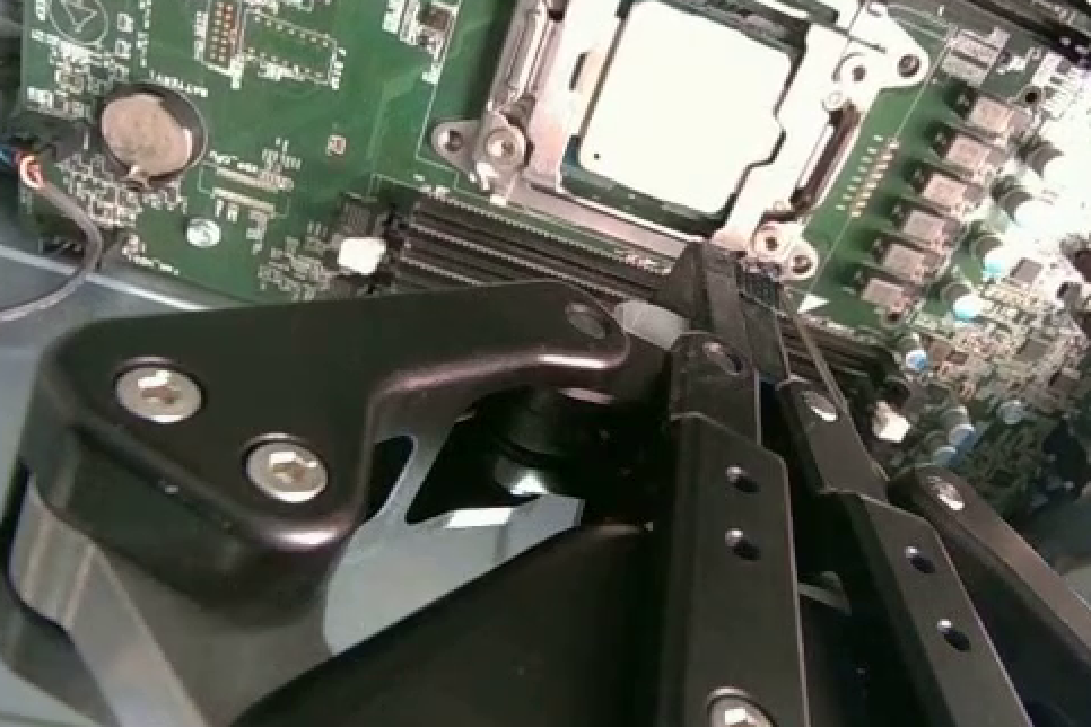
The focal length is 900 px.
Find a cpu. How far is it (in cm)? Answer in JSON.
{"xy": [690, 80], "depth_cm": 20.1}
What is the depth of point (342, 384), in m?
0.083
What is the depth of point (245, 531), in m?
0.067
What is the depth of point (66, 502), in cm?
7.0
